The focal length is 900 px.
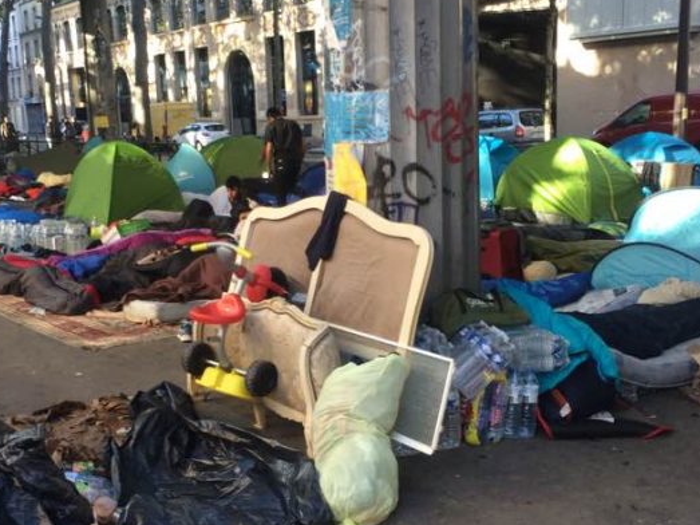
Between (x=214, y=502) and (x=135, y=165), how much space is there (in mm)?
8555

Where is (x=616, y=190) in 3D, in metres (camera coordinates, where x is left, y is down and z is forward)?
(-3.34, -0.90, 11.61)

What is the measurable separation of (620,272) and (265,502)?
14.2 feet

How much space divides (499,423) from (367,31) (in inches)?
94.1

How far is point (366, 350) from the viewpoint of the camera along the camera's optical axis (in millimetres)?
4834

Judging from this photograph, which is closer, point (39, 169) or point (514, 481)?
point (514, 481)

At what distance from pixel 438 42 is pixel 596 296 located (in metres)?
2.64

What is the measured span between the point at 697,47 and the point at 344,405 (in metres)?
25.4

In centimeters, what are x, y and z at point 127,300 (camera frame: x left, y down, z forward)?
(197, 34, 789)

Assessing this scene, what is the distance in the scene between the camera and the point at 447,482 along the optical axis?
4.37 meters

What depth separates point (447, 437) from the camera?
15.7ft

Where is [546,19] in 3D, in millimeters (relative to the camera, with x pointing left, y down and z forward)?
(-6485, -8032, 30580)

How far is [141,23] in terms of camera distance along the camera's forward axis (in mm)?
27000

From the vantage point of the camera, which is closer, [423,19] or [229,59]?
[423,19]

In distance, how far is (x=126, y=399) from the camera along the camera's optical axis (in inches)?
211

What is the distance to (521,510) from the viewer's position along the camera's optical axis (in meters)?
4.04

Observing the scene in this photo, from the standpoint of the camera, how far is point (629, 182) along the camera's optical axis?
1175 cm

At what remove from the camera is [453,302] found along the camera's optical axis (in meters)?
5.31

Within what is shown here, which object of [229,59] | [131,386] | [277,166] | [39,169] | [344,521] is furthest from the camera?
[229,59]

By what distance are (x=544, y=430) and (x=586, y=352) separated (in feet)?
1.66

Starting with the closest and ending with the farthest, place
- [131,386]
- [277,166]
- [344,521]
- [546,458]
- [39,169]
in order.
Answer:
[344,521]
[546,458]
[131,386]
[277,166]
[39,169]

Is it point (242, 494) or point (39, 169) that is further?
point (39, 169)

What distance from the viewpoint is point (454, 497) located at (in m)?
4.20
